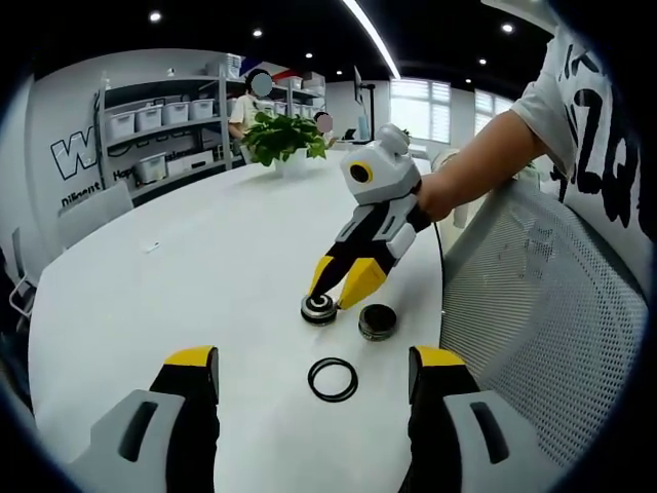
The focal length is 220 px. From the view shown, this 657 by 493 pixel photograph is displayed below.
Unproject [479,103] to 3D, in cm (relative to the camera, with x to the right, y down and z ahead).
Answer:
(374.6, -352.9, 329.3)

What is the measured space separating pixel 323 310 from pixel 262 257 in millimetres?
176

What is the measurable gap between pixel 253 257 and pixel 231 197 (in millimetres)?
426

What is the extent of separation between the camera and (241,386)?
169 millimetres

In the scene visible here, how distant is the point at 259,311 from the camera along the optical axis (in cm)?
25.8

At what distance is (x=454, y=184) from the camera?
0.244 meters

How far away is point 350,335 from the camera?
0.744 feet

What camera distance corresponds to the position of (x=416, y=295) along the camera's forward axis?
277mm

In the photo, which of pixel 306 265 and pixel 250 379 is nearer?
pixel 250 379

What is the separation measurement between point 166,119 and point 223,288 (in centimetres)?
226.9

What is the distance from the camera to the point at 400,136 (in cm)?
19.5

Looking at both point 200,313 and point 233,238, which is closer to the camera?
point 200,313

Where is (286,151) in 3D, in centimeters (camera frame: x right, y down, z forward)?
(-14.9, -39.7, 80.7)

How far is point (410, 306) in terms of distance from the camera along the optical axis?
0.260 meters

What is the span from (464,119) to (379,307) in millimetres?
5769

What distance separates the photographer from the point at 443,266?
13.68 inches

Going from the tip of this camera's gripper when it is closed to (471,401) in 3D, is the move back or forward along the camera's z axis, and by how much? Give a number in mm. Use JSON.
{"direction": "back", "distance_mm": 67}

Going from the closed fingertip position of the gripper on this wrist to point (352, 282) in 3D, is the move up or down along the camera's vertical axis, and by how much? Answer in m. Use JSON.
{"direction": "up", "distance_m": 0.031}

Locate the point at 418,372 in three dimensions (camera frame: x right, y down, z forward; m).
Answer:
(0.042, 0.054, 0.079)

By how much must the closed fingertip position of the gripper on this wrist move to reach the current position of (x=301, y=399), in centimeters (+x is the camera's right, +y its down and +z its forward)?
(-2.4, 7.6, 4.7)

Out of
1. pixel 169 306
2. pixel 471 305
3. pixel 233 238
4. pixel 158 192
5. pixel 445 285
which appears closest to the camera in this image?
pixel 471 305

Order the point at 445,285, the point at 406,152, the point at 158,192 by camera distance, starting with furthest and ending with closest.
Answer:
the point at 158,192, the point at 445,285, the point at 406,152

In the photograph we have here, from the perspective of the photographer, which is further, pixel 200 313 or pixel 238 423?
pixel 200 313

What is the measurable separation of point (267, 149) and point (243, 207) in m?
0.361

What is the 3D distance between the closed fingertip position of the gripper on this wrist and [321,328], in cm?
12.5

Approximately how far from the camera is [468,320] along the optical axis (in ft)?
0.715

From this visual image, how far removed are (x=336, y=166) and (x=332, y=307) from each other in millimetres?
1001
